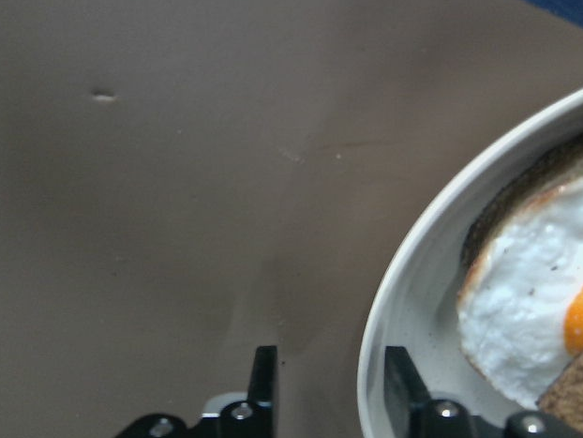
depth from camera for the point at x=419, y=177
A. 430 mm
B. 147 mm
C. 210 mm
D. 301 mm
B. 147 mm
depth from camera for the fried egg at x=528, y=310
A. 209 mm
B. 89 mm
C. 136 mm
C. 136 mm
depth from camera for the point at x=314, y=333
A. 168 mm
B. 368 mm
A. 168 mm
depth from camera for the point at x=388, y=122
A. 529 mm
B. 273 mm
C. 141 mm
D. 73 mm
C. 141 mm
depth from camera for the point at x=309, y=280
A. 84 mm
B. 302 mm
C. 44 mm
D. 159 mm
D. 159 mm
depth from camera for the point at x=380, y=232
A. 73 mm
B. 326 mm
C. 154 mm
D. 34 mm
C. 154 mm
